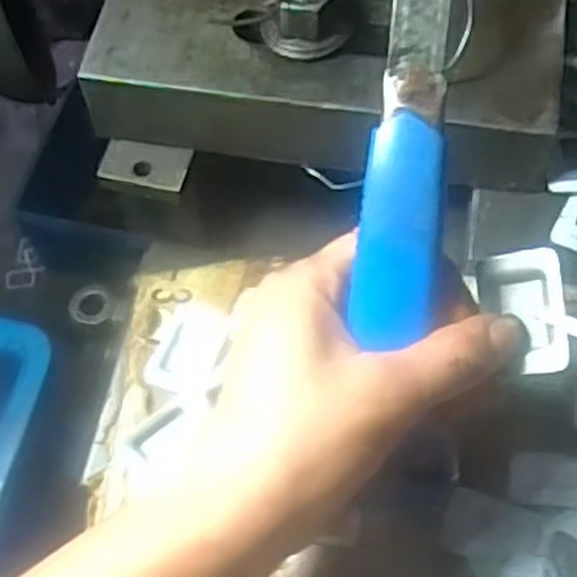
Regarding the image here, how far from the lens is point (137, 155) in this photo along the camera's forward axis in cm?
38.4

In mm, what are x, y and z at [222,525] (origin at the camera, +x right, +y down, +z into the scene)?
(-19, 66, 226)

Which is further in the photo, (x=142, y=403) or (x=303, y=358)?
(x=142, y=403)

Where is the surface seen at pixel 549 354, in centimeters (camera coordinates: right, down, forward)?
(8.4, 2.1, 26.6)

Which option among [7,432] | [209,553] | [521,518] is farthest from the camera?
[7,432]

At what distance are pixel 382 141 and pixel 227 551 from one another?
0.13 meters

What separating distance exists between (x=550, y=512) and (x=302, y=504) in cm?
12.6

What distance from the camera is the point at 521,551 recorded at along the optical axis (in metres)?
0.30

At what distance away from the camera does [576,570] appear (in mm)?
285

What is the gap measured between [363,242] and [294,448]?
0.230ft

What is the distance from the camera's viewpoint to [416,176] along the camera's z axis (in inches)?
10.06

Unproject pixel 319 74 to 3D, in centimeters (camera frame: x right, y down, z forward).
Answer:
(1.3, -9.0, 35.6)

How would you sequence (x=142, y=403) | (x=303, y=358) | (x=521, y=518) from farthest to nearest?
(x=142, y=403) > (x=521, y=518) > (x=303, y=358)

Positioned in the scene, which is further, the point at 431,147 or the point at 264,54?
the point at 264,54

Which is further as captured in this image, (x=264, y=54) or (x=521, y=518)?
(x=264, y=54)

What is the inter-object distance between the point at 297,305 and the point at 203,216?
0.17 meters

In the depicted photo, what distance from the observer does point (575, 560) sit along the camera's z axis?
11.29 inches

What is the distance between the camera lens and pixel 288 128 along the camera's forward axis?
0.36 m

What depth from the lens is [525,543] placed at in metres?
0.30

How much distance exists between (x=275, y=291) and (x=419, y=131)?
0.218 feet

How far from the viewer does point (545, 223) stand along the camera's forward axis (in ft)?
1.17

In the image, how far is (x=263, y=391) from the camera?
9.72 inches

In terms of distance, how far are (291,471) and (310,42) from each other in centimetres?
19.7
